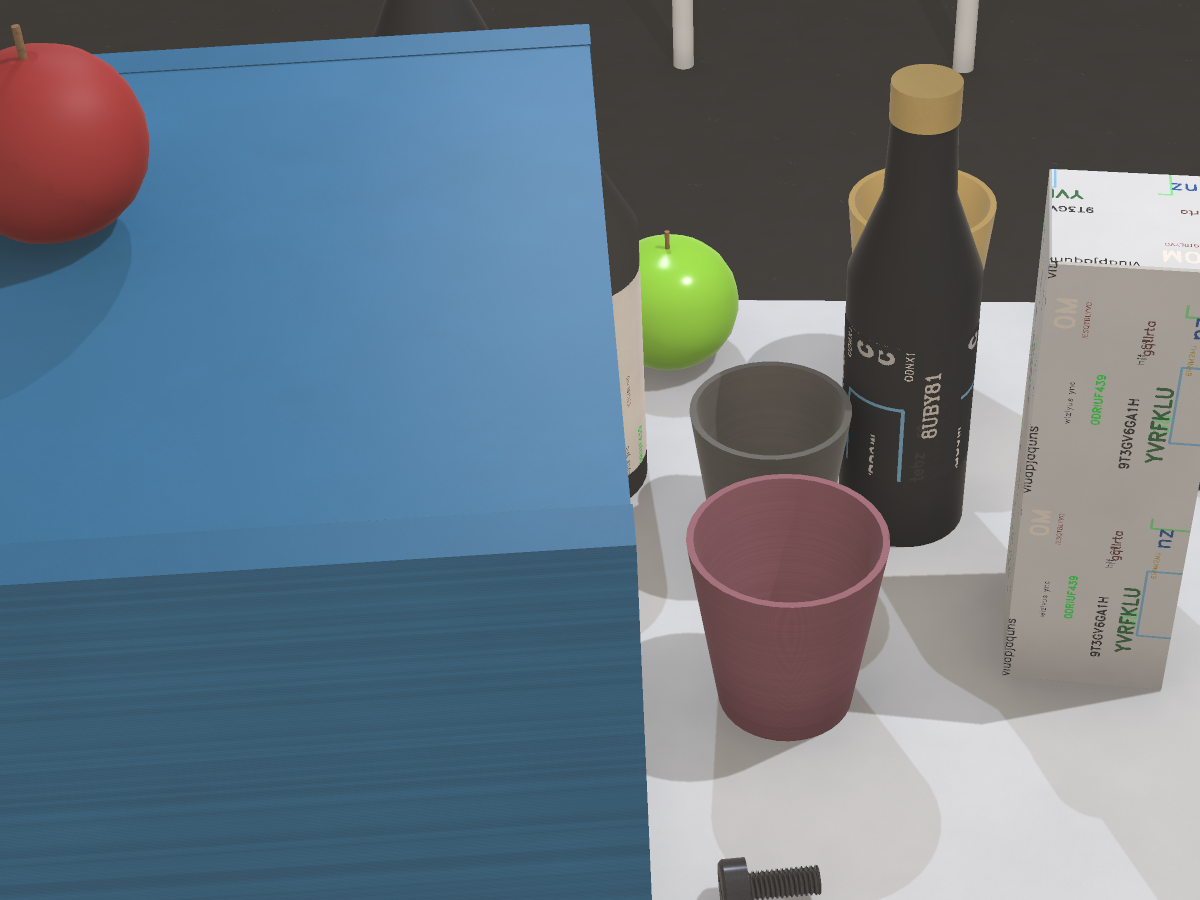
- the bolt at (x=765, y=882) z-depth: 77 cm
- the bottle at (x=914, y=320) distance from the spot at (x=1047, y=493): 10 cm
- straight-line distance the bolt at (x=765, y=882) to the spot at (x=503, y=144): 31 cm
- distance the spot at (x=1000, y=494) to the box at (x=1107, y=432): 19 cm
